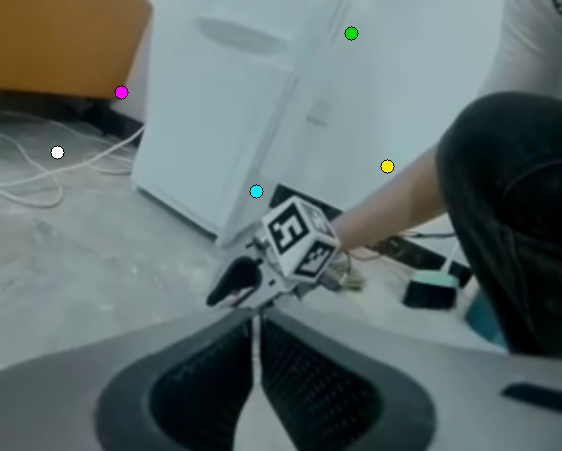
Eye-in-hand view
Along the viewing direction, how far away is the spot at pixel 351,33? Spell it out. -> Seventy-seven centimetres.
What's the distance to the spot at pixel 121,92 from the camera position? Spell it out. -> Eighty-two centimetres.
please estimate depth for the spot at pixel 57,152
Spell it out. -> Fifty-nine centimetres.
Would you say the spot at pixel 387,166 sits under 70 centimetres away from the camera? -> No.
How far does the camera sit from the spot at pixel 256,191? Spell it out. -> Sixty centimetres.
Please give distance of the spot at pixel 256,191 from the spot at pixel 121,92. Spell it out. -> Sixty-nine centimetres.
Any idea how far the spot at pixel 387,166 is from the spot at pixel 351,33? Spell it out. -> Forty-eight centimetres.
